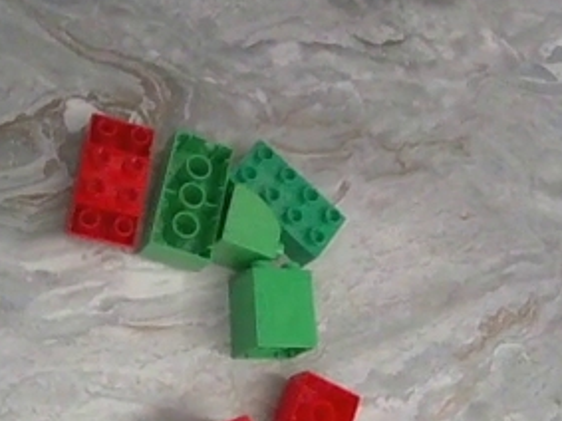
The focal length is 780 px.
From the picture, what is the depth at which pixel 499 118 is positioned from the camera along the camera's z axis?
1.729ft

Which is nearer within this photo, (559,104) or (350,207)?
(350,207)

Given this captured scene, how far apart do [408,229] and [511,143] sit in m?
0.116

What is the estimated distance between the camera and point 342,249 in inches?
17.17

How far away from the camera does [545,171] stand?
0.528 meters

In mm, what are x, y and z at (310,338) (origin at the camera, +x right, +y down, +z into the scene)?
(14, 61, 374)

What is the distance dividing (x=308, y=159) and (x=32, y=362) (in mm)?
187

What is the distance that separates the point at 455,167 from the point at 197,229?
19.3 cm

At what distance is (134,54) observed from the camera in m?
0.422

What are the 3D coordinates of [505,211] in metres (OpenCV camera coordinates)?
(0.145, 0.001, 0.500)

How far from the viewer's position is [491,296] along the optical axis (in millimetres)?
471

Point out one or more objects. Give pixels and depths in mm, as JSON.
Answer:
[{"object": "red brick", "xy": [114, 181], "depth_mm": 371}, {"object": "green bricks", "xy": [251, 221], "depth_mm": 381}]

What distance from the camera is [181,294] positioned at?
15.21 inches

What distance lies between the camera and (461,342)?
449mm

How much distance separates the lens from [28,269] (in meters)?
0.359

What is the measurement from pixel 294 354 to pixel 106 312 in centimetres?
9.4

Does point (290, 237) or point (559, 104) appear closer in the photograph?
point (290, 237)

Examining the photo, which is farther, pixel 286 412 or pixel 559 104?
pixel 559 104
